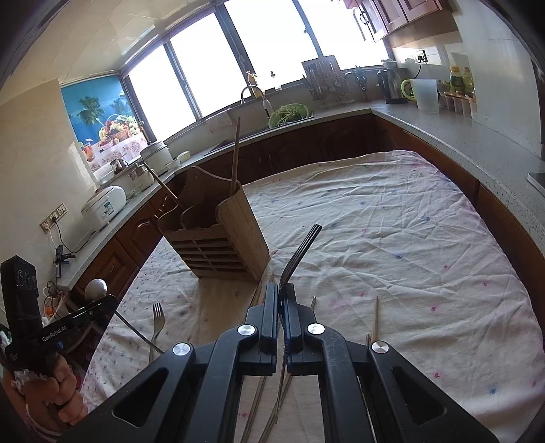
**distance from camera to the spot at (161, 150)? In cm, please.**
158.3cm

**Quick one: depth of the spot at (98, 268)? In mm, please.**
776mm

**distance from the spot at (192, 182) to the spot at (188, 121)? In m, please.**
2.060m

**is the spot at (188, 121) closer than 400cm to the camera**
yes

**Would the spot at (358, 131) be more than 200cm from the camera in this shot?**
no

